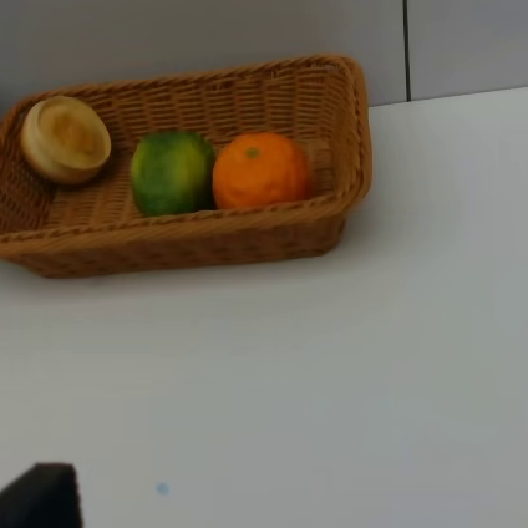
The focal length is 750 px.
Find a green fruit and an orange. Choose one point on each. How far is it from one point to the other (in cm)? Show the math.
Green fruit: at (171, 162), depth ≈ 54.2 cm
Orange: at (263, 168), depth ≈ 52.5 cm
Offset in the image plane ≈ 6.8 cm
Depth offset = 54.2 − 52.5 = 1.7 cm
Distance = √(offset in the image plane² + depth offset²) = √(6.8² + 1.7²) = 7.0 cm
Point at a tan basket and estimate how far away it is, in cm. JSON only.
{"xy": [57, 231], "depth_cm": 51.4}
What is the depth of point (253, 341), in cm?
50.9
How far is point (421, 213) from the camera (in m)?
0.574
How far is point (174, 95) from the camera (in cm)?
63.2
